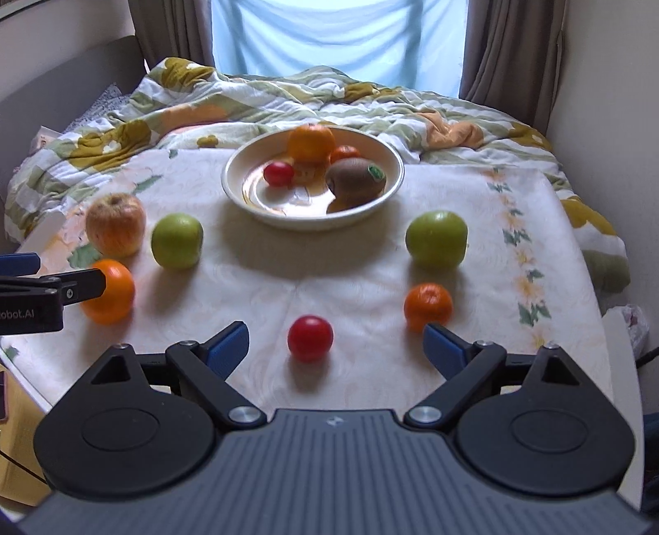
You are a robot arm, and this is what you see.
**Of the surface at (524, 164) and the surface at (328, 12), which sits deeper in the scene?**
the surface at (328, 12)

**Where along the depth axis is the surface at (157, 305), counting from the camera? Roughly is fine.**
roughly 9 inches

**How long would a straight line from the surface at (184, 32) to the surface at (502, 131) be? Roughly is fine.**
roughly 59 inches

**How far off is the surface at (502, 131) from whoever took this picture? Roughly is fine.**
roughly 34 inches

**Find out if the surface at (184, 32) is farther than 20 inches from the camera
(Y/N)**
Y

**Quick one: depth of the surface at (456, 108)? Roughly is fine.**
roughly 40 inches

